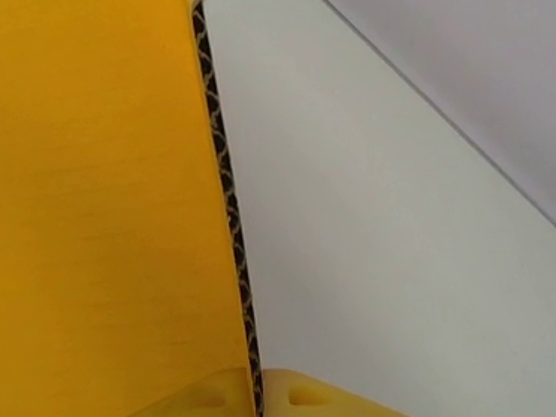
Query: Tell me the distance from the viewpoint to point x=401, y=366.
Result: Roughly 31.7 cm from the viewpoint.
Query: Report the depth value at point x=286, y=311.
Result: Point x=286, y=311 sits about 29.8 cm away.
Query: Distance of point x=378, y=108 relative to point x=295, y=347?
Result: Roughly 22.1 cm.
